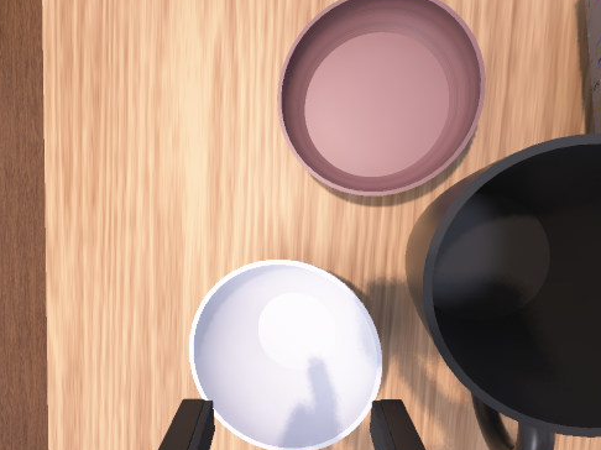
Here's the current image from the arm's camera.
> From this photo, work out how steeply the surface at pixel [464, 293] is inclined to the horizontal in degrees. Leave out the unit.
0
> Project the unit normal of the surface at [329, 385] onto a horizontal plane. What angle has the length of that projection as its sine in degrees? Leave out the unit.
52
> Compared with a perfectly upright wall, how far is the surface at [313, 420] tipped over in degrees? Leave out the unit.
23
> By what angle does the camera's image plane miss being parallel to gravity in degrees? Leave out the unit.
80
